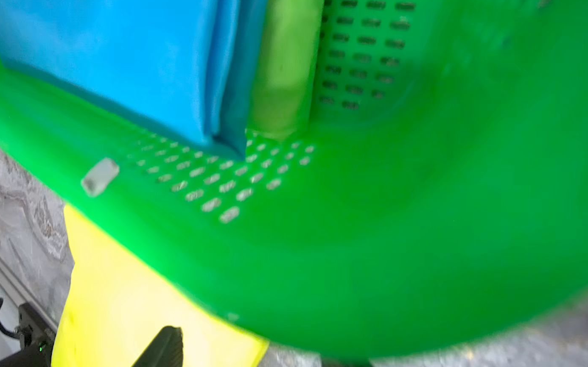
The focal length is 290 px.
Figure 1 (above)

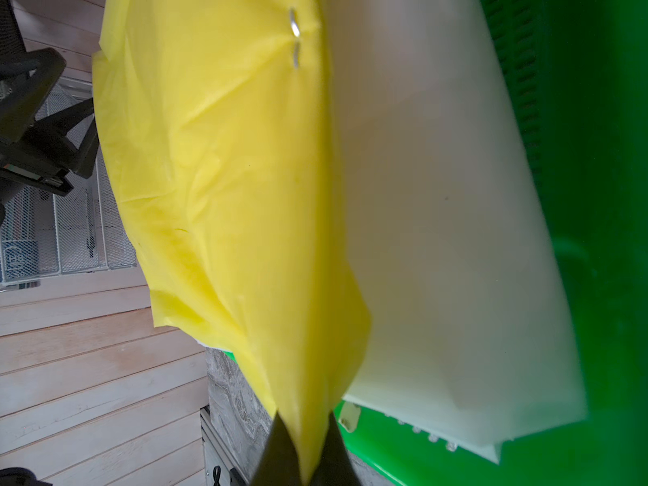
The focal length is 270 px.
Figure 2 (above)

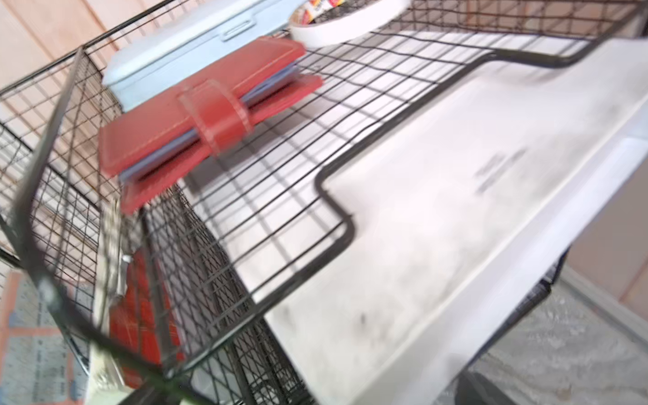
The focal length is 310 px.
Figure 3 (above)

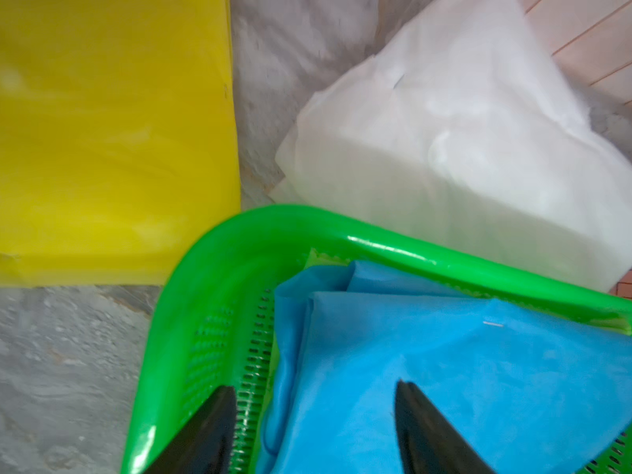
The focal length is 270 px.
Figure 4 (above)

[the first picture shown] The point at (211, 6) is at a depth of 9 centimeters.
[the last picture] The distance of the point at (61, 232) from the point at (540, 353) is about 30 centimeters.
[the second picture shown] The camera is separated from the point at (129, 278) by 61 centimeters.
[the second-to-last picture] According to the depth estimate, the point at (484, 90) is 13 centimeters from the camera.
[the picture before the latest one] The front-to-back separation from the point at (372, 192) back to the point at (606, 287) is 13 centimeters.
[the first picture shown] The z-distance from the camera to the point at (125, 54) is 11 centimeters.
